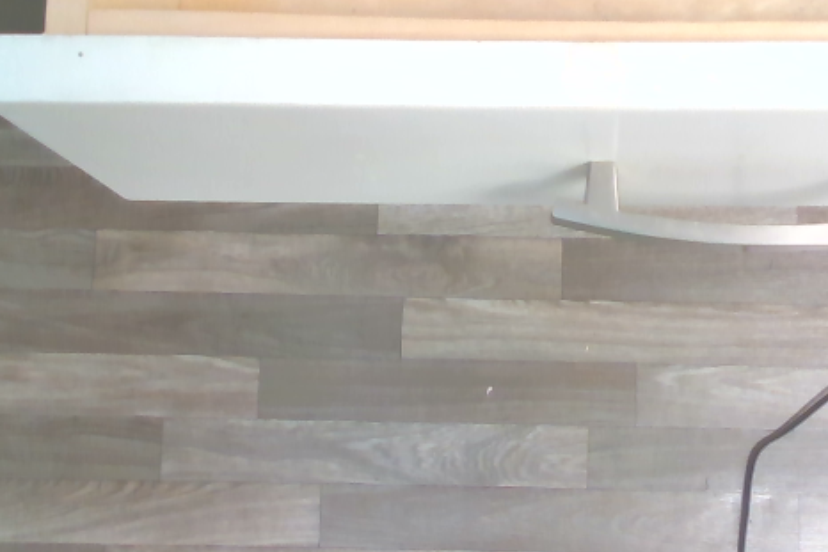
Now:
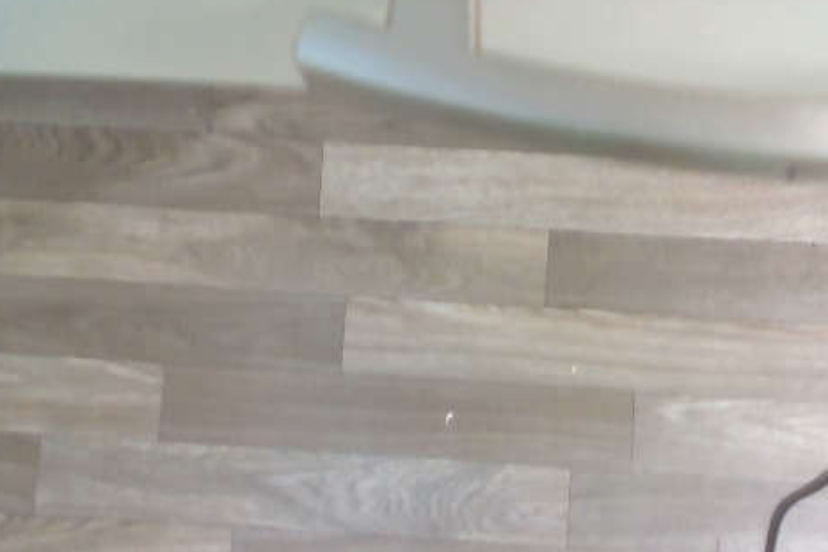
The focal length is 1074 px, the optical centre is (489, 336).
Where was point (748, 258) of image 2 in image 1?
[722, 253]
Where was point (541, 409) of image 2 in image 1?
[562, 380]
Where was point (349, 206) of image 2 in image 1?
[401, 226]
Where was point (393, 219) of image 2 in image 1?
[437, 233]
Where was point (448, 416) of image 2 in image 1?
[488, 389]
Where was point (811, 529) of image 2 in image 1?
[779, 466]
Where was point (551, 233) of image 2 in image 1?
[564, 241]
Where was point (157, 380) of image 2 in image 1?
[254, 370]
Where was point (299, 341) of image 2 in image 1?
[366, 334]
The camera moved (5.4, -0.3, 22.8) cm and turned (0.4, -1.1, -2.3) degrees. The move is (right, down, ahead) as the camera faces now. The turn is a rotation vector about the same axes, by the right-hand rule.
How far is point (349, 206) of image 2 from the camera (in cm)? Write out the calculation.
In image 1: (401, 226)
Lens distortion: small
Without the rotation = (401, 226) rotated by (-0.4, 1.1, 2.3) degrees = (426, 231)
Shift in x = 426 − 349 = 77 px
Pixels from centre = 426 − 489 = -63 px
Depth = (focal length × move right − pixels from centre × move ahead) ÷ shift = (1074 × 5.4 − (-63) × 22.8) ÷ 77 = (5799.6 − (-1436.4)) ÷ 77 = 7236 ÷ 77 = 94.0 cm
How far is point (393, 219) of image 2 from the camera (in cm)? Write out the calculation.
In image 1: (437, 233)
Lens distortion: small
Without the rotation = (437, 233) rotated by (-0.4, 1.1, 2.3) degrees = (462, 239)
Shift in x = 462 − 393 = 69 px
Pixels from centre = 462 − 489 = -27 px
Depth = (focal length × move right − pixels from centre × move ahead) ÷ shift = (1074 × 5.4 − (-27) × 22.8) ÷ 69 = (5799.6 − (-615.6)) ÷ 69 = 6415.2 ÷ 69 = 93.0 cm
